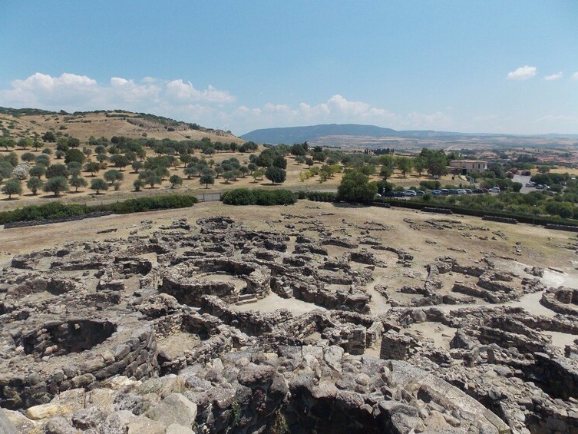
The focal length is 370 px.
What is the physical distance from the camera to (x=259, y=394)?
901 cm

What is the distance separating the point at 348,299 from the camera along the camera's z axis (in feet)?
63.5

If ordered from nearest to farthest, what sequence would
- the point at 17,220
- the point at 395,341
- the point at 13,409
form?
the point at 13,409
the point at 395,341
the point at 17,220

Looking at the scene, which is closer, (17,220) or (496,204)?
(17,220)

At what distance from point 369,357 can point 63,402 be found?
8.37 m

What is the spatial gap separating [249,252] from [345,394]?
2079 cm

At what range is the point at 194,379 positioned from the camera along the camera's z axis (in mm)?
9156

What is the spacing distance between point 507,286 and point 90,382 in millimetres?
24054

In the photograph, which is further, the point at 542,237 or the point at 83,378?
the point at 542,237

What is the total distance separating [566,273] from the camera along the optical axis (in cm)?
2850

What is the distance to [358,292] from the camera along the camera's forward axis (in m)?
20.8

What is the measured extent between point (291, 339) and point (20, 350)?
9.52 meters

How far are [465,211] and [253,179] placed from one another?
41.3m

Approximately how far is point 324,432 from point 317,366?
1.72 m

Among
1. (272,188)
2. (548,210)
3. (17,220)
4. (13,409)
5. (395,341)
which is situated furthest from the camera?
(272,188)

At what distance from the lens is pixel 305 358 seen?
10.7 m

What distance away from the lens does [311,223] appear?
4284 centimetres

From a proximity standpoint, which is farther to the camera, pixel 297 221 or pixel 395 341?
pixel 297 221

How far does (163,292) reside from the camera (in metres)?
20.1

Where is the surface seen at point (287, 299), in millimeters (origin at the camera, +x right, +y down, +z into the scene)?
(-88, 4719, 21000)

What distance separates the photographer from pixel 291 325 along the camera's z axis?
615 inches

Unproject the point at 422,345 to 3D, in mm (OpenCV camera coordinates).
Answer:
(5426, 5208, 14851)

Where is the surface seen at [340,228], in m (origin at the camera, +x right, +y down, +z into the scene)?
(5.77, 1.29, 41.03)
